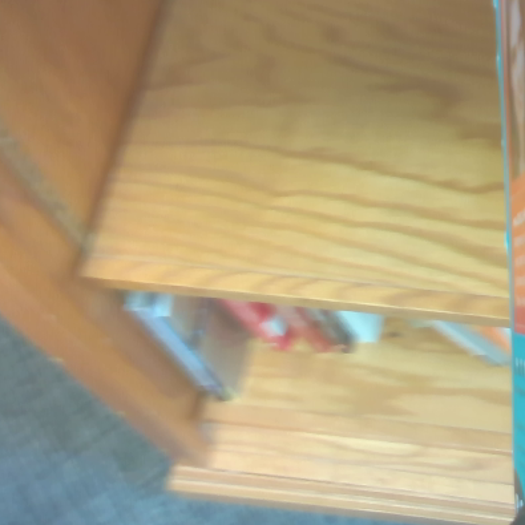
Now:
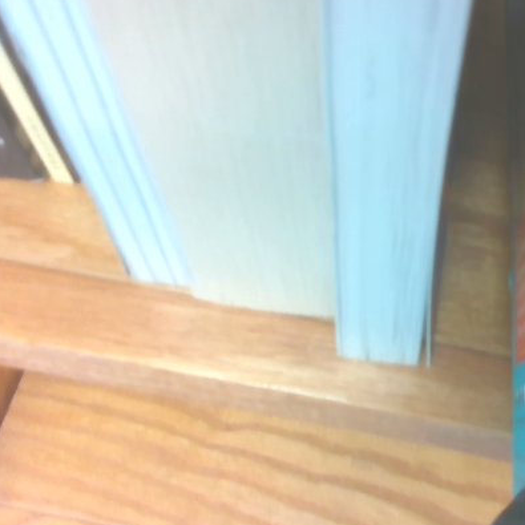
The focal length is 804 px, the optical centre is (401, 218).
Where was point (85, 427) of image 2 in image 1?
[172, 201]
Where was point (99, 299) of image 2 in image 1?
out of view
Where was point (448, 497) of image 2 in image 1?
[466, 231]
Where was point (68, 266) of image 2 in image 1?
out of view
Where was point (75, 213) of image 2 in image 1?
out of view
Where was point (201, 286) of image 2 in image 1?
out of view
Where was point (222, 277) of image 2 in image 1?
out of view
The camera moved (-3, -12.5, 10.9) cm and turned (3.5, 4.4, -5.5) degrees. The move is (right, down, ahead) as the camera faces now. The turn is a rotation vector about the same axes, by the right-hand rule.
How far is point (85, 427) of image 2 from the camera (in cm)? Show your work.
In image 1: (172, 201)
Lens distortion: small
Corrected for the turn = (172, 201) rotated by (-3.5, -4.4, 5.5) degrees = (104, 225)
Disparity in y = 225 − 427 = -202 px
Pixels from centre = 225 − 218 = 7 px
Depth = (focal length × move down − pixels from centre × move ahead) / disparity = (804 × (-12.5) − 7 × 10.9) / (-202) = (-10050 − 76.3) / (-202) = -10126.3 / (-202) = 50.1 cm
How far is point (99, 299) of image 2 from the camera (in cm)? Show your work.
In image 1: out of view, so can't triangulate
Depth ≈ 18.2 cm
